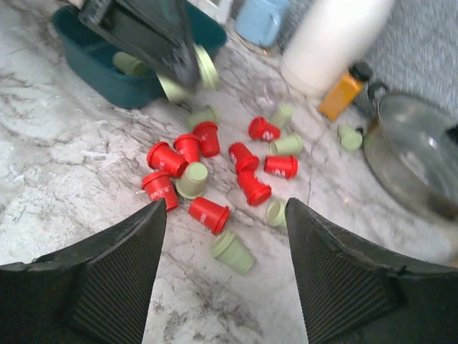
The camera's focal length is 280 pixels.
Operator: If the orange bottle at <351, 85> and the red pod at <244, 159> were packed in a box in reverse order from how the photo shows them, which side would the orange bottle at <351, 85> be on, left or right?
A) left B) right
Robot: A
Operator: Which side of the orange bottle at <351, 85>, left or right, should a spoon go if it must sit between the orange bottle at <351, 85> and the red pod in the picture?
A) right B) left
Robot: B
